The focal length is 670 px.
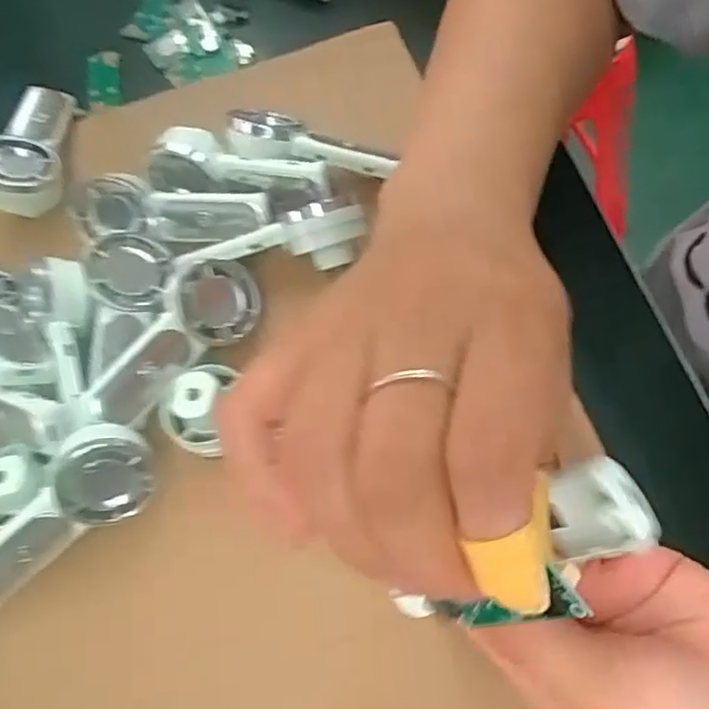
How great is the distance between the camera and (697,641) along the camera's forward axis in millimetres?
181

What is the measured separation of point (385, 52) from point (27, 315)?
248 millimetres

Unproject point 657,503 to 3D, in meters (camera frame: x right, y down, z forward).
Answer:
(0.133, 0.066, 0.276)

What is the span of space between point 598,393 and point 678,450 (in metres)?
0.045

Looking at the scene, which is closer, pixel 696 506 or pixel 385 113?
pixel 696 506

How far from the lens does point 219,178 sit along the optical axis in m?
0.357

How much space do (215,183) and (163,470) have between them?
15.2 centimetres

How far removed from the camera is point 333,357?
148 mm

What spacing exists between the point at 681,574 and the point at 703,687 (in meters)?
0.041

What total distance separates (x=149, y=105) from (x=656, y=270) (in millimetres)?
313

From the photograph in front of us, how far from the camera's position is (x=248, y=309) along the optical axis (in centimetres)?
31.9

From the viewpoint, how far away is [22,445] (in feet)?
1.009

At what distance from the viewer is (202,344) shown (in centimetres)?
31.8

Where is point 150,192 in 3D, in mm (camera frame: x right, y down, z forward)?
(-100, -79, 352)

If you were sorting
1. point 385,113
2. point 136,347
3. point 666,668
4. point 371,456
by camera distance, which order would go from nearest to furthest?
1. point 371,456
2. point 666,668
3. point 136,347
4. point 385,113

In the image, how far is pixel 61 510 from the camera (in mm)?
285

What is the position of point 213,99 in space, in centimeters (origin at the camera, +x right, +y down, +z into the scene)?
(-8.3, -15.2, 42.6)

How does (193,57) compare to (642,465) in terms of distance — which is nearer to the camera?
(642,465)

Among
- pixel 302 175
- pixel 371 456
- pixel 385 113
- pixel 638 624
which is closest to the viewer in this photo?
pixel 371 456

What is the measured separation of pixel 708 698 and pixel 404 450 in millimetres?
118

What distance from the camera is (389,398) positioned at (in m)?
0.134

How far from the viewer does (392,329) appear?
0.478 feet

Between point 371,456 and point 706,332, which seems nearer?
point 371,456
